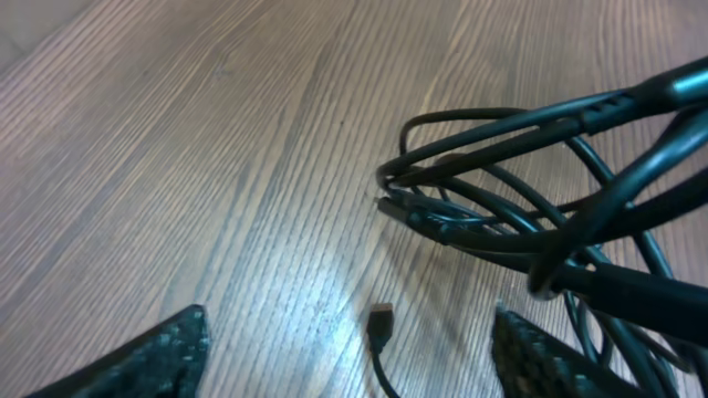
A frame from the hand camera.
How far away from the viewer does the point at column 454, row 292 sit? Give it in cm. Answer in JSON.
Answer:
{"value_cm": 27}
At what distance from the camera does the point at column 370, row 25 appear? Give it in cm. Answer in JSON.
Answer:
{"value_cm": 40}
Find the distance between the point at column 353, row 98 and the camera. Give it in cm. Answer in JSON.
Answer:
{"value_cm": 35}
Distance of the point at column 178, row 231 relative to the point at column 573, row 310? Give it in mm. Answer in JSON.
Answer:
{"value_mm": 306}
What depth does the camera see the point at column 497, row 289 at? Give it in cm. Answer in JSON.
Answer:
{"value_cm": 27}
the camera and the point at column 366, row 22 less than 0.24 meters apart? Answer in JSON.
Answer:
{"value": false}
